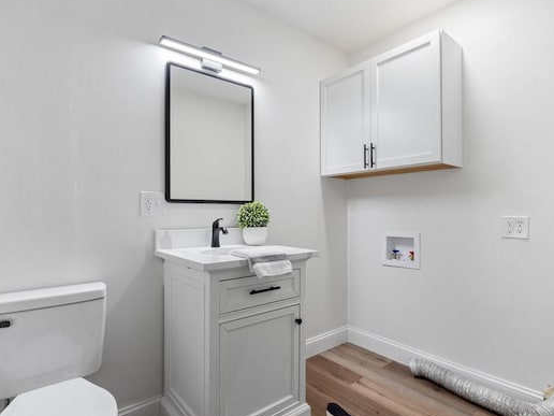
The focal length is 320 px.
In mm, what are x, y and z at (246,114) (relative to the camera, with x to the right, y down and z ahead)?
(-201, -615, 2121)

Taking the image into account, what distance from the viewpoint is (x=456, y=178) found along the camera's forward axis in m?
2.07

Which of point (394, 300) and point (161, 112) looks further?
point (394, 300)

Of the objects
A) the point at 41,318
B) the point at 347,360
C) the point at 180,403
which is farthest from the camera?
the point at 347,360

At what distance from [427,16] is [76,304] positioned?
2741 mm

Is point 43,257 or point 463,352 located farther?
point 463,352

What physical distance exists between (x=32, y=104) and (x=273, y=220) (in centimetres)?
145

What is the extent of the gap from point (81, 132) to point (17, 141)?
0.80ft

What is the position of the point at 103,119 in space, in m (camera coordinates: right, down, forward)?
(-0.86, -0.44, 1.61)

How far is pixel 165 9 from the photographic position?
1819 mm

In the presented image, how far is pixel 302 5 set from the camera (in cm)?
219

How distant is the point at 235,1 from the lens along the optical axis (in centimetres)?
211

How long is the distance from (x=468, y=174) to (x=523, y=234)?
47 cm

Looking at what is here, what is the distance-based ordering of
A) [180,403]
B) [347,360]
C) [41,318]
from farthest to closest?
[347,360], [180,403], [41,318]

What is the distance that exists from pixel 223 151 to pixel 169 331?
3.58 ft

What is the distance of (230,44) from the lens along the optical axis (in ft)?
6.81

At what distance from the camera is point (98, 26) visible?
1.61 meters

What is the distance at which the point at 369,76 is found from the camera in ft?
7.30

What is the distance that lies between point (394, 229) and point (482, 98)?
3.35 ft

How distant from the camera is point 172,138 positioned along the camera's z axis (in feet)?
5.95

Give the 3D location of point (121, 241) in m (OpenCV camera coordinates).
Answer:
(-0.80, 0.17, 1.65)

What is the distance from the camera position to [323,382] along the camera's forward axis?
2083mm

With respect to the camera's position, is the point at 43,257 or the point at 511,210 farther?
the point at 511,210
